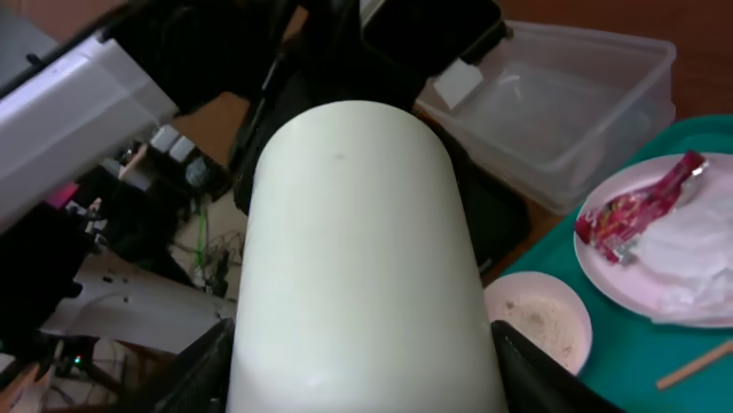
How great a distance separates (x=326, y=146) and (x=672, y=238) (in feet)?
1.331

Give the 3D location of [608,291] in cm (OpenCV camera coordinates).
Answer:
(24.8, 8.8, 37.3)

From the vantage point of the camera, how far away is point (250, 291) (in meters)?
0.081

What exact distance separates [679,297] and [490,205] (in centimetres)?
23.2

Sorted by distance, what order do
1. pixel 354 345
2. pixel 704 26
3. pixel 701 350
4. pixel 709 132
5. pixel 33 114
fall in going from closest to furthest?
pixel 354 345
pixel 33 114
pixel 701 350
pixel 709 132
pixel 704 26

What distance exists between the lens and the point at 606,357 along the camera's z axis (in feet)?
1.155

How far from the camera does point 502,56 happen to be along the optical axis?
0.660 meters

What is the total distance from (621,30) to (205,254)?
2597 mm

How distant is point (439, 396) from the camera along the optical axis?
0.064 m

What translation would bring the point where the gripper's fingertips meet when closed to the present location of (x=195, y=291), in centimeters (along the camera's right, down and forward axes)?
(-17.0, 5.3, 28.0)

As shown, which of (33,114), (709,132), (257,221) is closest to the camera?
(257,221)

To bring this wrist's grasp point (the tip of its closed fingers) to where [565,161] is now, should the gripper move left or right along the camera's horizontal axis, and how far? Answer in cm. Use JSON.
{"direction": "right", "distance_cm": 20.8}

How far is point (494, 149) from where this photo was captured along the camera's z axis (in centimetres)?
47.8

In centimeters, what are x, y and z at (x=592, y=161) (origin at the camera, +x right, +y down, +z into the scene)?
(26.3, -5.0, 42.3)

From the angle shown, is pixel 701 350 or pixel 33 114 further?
pixel 701 350

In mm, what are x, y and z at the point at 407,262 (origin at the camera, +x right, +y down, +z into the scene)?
(9, 12, 77)

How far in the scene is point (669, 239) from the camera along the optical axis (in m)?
0.356

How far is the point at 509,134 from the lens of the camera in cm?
58.5

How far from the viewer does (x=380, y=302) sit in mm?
70

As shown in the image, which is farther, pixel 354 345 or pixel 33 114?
pixel 33 114

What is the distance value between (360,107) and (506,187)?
0.469 m

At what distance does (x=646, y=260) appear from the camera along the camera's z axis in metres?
0.362

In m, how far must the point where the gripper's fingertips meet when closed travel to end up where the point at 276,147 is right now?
0.056

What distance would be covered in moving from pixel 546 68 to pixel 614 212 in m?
0.289

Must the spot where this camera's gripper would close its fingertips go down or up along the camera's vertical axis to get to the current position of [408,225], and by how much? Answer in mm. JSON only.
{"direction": "up", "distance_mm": 30}

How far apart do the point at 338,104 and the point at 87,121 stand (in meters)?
0.182

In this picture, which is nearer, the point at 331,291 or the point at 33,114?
the point at 331,291
